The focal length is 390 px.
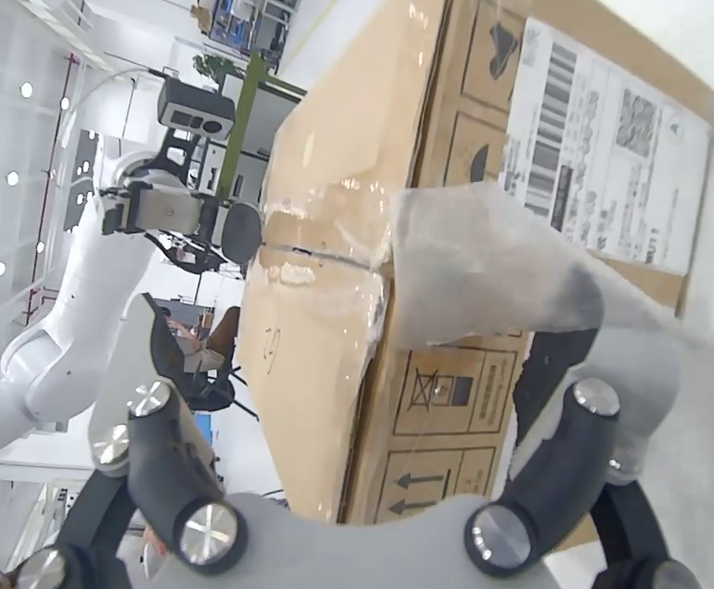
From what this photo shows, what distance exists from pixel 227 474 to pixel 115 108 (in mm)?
5510

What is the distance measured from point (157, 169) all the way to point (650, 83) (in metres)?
0.42

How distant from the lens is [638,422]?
7.5cm

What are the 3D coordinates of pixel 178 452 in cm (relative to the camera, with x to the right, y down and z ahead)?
(-3.4, 2.9, 7.4)

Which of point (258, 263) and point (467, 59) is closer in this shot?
point (467, 59)

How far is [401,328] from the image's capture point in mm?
119

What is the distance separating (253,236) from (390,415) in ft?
0.92

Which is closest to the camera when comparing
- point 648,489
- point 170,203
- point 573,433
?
point 573,433

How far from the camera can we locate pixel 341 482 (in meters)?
0.14

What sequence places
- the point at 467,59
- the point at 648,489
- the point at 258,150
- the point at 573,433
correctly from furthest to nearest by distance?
the point at 258,150, the point at 648,489, the point at 467,59, the point at 573,433

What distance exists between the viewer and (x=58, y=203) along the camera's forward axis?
5.79 meters

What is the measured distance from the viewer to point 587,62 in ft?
0.45

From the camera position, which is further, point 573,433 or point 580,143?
point 580,143

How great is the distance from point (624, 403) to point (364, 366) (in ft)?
0.26

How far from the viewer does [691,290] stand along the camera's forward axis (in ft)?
0.58

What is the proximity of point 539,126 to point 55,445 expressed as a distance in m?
6.71

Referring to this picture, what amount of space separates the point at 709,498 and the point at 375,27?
259 mm

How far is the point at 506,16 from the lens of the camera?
0.12 metres

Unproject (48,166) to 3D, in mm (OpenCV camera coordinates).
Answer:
(-4764, -1949, 5727)

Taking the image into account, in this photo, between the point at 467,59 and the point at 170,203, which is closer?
the point at 467,59

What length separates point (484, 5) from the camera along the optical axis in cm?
11.6

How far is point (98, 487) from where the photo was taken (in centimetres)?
7.6

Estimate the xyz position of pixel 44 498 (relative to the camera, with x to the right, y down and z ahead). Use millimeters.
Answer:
(-4254, 2777, 5229)
